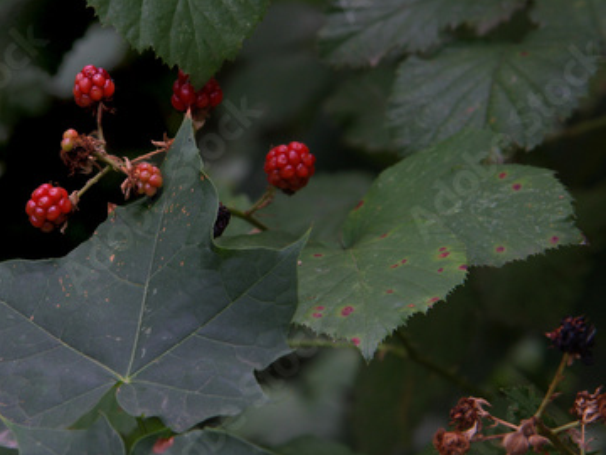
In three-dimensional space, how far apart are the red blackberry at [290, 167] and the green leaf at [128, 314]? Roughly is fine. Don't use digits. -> sixty-four millimetres
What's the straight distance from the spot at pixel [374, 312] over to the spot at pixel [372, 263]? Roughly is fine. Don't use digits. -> twenty-three millimetres
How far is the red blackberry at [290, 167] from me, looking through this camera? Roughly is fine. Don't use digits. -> three hundred thirty-four millimetres
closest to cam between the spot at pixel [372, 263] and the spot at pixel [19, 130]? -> the spot at pixel [372, 263]
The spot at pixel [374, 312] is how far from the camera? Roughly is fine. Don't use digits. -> two hundred ninety-seven millimetres
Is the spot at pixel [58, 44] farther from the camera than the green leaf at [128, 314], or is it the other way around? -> the spot at pixel [58, 44]
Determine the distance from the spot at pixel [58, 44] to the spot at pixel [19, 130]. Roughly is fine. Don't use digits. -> thirty-five millimetres
